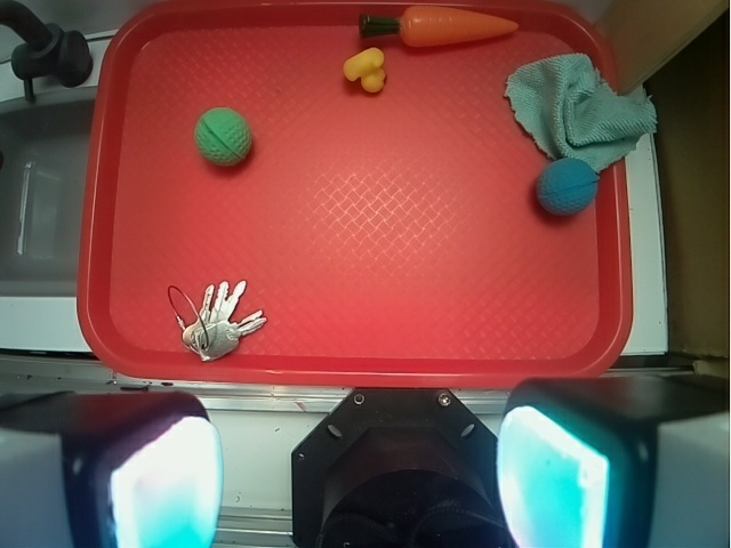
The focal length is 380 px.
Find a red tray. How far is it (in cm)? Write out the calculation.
Position in the image: (376, 275)
Opposite edges: (86, 194), (625, 194)
Size in pixels = 625 - 86 = 539 px
Physical size ~ 41.3 cm
Distance = focal length * physical size / size in pixels = 380 * 41.3 / 539 = 29.1 cm
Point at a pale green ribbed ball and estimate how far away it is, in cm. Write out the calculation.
Position in the image: (222, 135)
Opposite edges: (223, 107), (223, 166)
Size in pixels = 166 - 107 = 59 px
Physical size ~ 4.0 cm
Distance = focal length * physical size / size in pixels = 380 * 4.0 / 59 = 25.8 cm
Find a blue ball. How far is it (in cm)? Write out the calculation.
Position in the image: (565, 186)
Opposite edges: (536, 186), (597, 186)
Size in pixels = 597 - 536 = 61 px
Physical size ~ 4.0 cm
Distance = focal length * physical size / size in pixels = 380 * 4.0 / 61 = 24.9 cm
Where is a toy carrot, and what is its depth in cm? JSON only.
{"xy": [446, 25], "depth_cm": 27.7}
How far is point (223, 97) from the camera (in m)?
0.301
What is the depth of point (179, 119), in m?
0.302
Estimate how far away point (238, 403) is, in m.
0.282
